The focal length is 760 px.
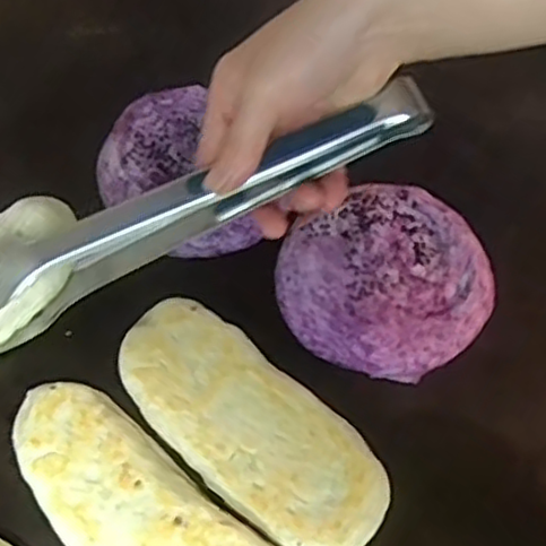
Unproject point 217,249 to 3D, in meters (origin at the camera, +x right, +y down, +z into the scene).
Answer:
(-0.032, -0.014, 0.437)

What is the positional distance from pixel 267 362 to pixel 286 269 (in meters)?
0.058

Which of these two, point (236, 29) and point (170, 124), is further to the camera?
point (236, 29)

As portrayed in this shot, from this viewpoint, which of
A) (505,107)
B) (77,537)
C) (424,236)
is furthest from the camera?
(505,107)

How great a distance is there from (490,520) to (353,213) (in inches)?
7.01

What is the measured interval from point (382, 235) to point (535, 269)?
0.093m

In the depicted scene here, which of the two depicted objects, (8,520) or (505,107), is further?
(505,107)

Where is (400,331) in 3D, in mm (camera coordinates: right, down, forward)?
(67, 31, 403)

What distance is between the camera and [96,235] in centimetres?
39.3

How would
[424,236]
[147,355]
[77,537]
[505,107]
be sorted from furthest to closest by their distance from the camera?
[505,107] > [424,236] > [147,355] > [77,537]

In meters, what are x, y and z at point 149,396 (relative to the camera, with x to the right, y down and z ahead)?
(-0.062, 0.062, 0.385)

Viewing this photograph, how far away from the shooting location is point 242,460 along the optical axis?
370 mm

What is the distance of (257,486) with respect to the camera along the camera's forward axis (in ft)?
1.206

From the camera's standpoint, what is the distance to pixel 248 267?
1.436ft

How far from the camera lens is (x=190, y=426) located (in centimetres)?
37.9

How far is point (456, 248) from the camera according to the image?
423 mm

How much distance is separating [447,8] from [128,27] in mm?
265

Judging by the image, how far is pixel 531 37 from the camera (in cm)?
34.2

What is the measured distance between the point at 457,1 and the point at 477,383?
0.200 m

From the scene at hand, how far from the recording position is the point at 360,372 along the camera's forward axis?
411 mm

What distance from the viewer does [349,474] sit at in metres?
0.367

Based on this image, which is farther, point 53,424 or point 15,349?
point 15,349

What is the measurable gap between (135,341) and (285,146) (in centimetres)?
12.7
